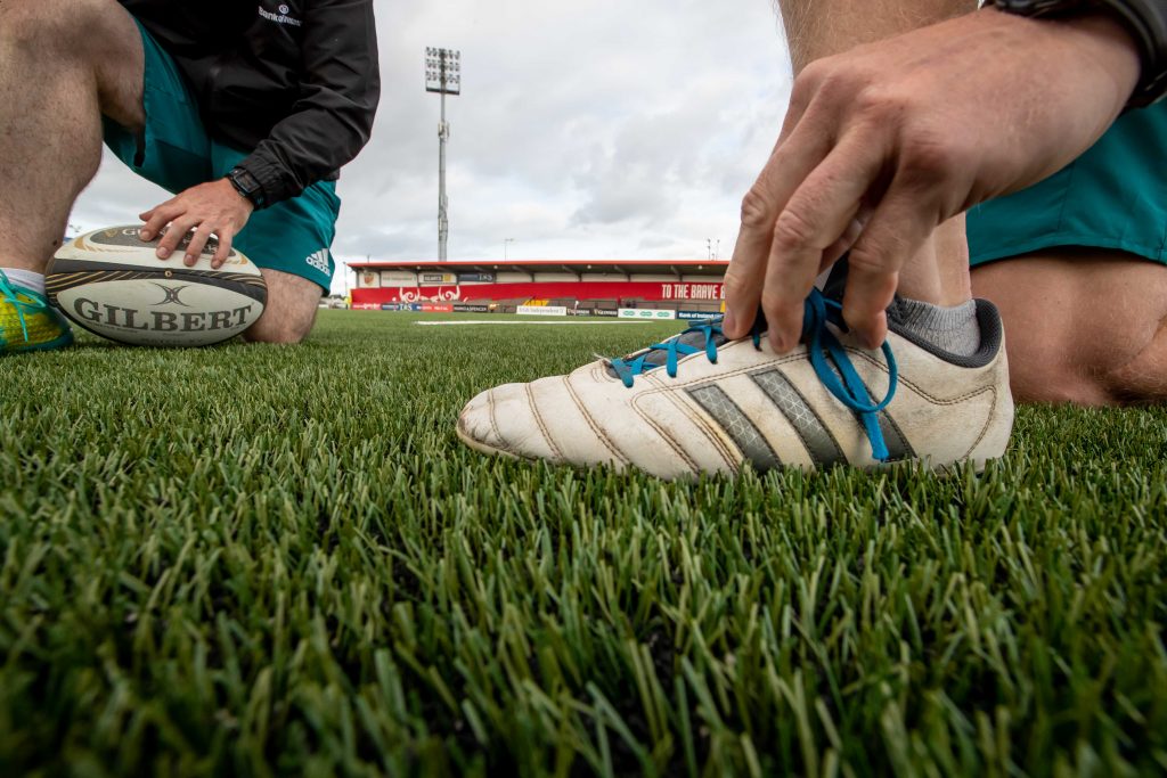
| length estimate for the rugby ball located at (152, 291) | 28.0 centimeters |
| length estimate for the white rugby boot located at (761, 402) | 29.1 centimeters |
